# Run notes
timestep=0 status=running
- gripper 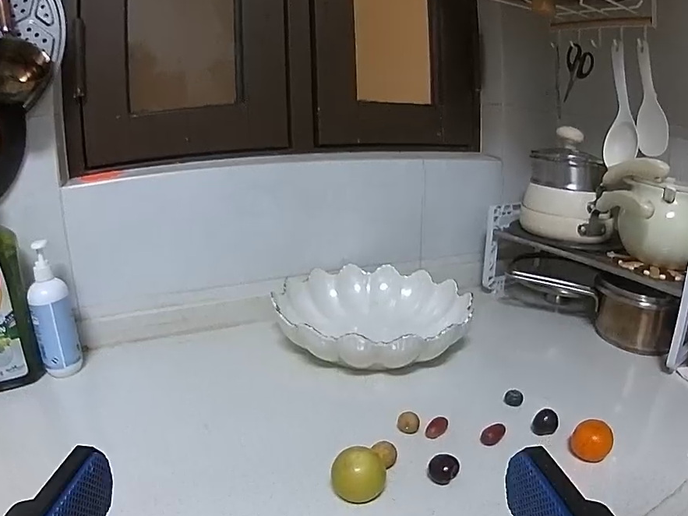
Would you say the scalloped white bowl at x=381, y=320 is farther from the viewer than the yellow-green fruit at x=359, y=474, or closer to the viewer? farther
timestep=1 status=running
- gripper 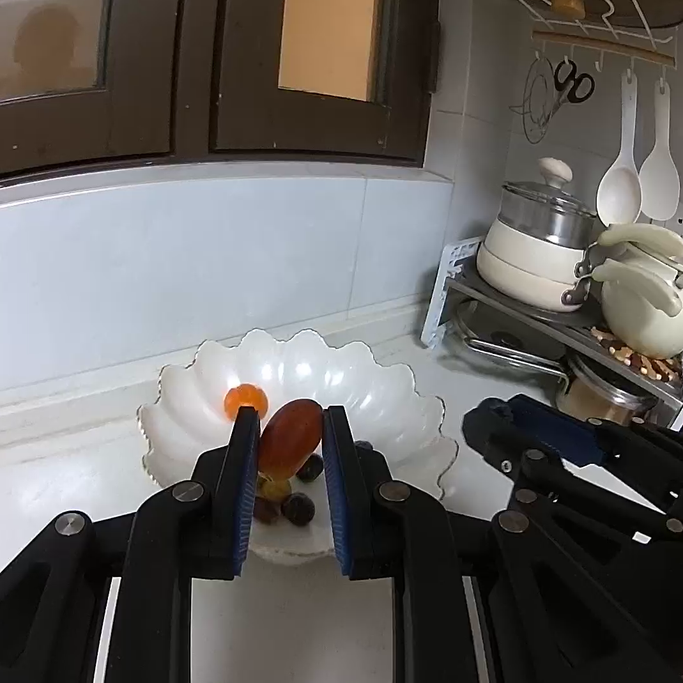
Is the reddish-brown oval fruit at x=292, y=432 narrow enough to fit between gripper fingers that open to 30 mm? Yep.
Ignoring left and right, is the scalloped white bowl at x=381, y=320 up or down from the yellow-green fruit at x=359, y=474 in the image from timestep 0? up
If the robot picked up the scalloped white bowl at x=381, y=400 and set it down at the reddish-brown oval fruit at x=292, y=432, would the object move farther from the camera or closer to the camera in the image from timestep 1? closer
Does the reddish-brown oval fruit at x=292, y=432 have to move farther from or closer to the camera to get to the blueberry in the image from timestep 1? farther
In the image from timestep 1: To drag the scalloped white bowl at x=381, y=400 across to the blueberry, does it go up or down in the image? down
